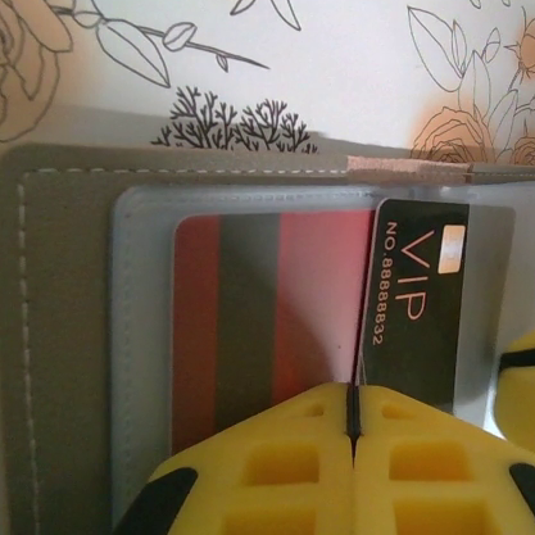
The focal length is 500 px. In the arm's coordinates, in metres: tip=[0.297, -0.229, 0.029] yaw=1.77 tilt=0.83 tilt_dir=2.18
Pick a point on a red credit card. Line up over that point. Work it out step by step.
Red credit card: pixel (268, 285)
Spot straight below the gripper: (303, 386)
Gap right in the picture ≈ -0.016 m
Gap up in the picture ≈ 0.028 m
Picture right, in the arm's axes = (cos(yaw), sin(yaw)) = (cos(1.77), sin(1.77)) = (-0.198, 0.980)
Picture up, in the arm's axes = (-sin(yaw), cos(yaw)) = (-0.980, -0.198)
Move = gap right × picture right + gap up × picture up = -0.016 × (-0.198, 0.980) + 0.028 × (-0.980, -0.198) = (-0.024, -0.021) m
Goal = tip + move = (0.297, -0.229) + (-0.024, -0.021) = (0.273, -0.250) m
Length of the move = √((-0.024)² + (-0.021)²) = 0.032 m
Lined up before the move (within 0.02 m)? 0.032 ≥ 0.02, so no
